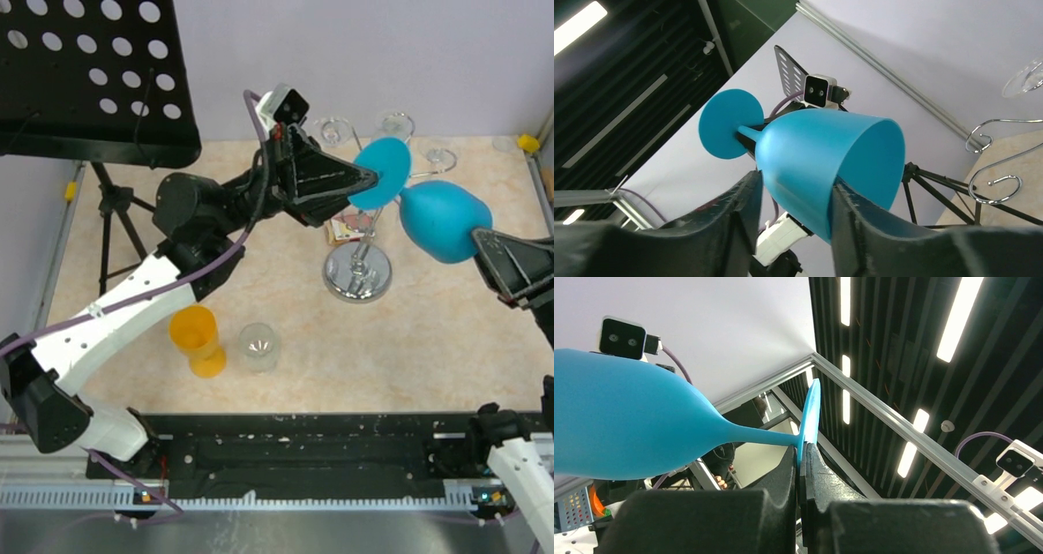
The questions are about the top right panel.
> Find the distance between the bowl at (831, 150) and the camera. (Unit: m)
about 0.13 m
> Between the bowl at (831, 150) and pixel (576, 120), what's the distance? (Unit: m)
about 2.42 m
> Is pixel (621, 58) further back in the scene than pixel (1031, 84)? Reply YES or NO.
YES
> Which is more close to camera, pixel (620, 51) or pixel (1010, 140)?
pixel (1010, 140)
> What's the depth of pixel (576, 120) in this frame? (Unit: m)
about 1.85 m
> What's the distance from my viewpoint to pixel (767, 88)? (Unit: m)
about 0.96 m
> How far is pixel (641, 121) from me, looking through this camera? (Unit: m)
about 2.42 m
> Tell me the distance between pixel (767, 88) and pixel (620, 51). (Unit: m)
about 1.45 m
